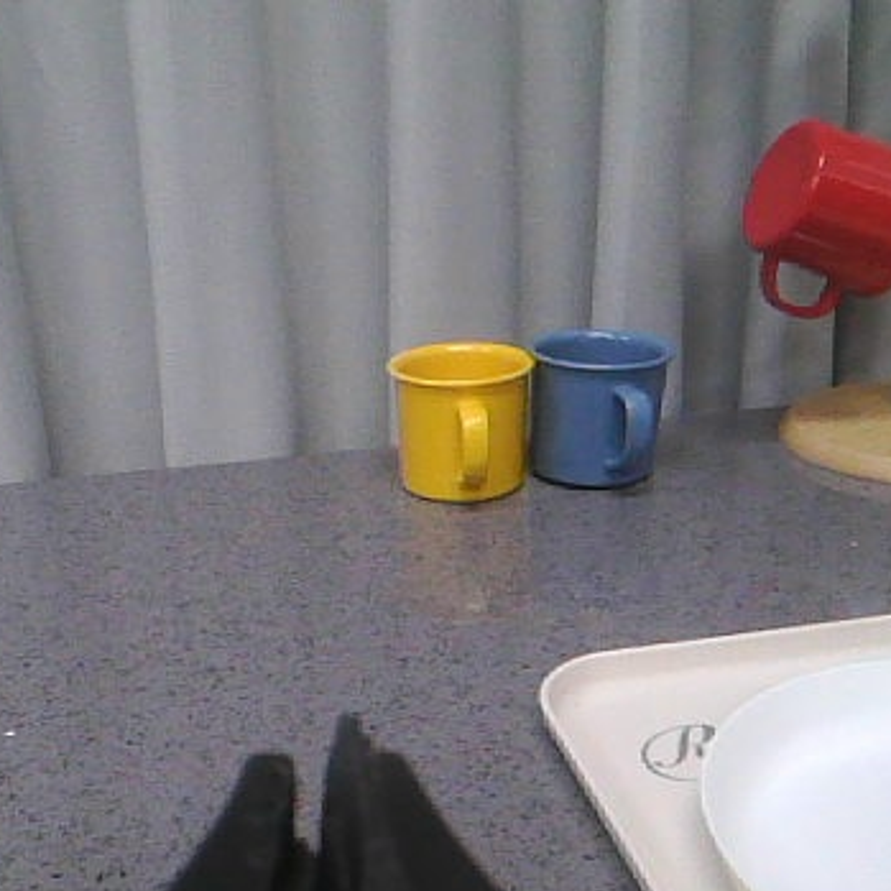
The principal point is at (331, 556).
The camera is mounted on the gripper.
Using the camera axes x right, y down, z forward, what are the x, y, z coordinates of the yellow mug in centimetres?
=> [6.6, -8.4, 62.7]
